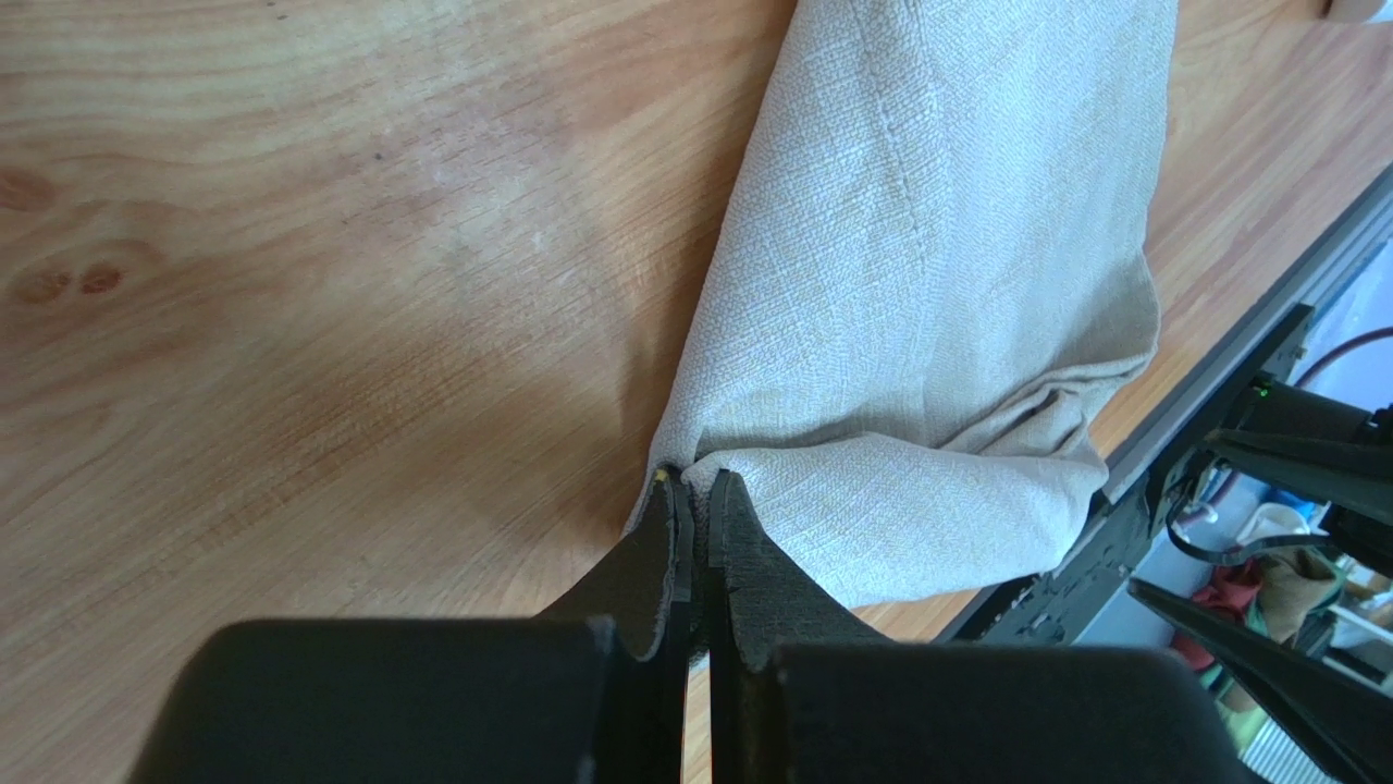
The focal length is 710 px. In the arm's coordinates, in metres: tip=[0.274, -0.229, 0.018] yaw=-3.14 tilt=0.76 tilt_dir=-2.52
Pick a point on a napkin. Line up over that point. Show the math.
Napkin: pixel (932, 279)
Spot straight below the gripper: (669, 463)
Gap right in the image ≈ 0.075 m
Gap up in the image ≈ 0.032 m
Image right, in the arm's axes = (cos(yaw), sin(yaw)) = (cos(-3.14), sin(-3.14)) = (-1.000, -0.002)
Image up, in the arm's axes = (-sin(yaw), cos(yaw)) = (0.002, -1.000)
Move = gap right × image right + gap up × image up = 0.075 × (-1.000, -0.002) + 0.032 × (0.002, -1.000) = (-0.075, -0.032) m
Target = tip + move = (0.274, -0.229) + (-0.075, -0.032) = (0.199, -0.261) m
Distance to move = √((-0.075)² + (-0.032)²) = 0.082 m
Already lined up (within 0.02 m)? 0.082 ≥ 0.02, so no
